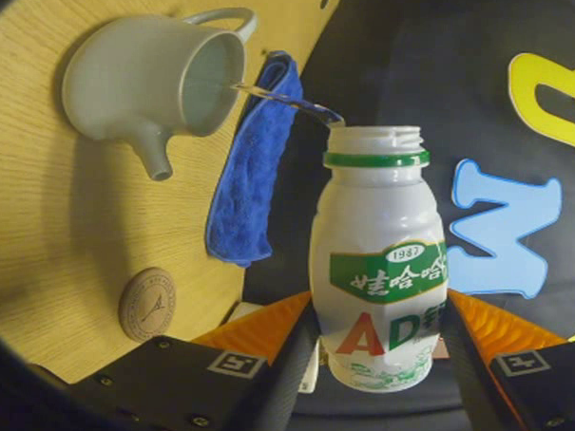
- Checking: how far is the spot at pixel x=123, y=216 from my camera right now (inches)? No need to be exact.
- Approximately 7 inches
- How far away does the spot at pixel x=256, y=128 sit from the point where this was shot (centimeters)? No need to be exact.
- Approximately 32 centimeters
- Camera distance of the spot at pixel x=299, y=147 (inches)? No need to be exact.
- Approximately 20 inches
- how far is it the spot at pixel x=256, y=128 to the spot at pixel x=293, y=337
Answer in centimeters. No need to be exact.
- Approximately 27 centimeters
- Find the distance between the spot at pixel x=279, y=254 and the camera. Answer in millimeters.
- Approximately 541 millimeters
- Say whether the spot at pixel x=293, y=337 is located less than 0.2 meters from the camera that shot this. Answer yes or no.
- Yes
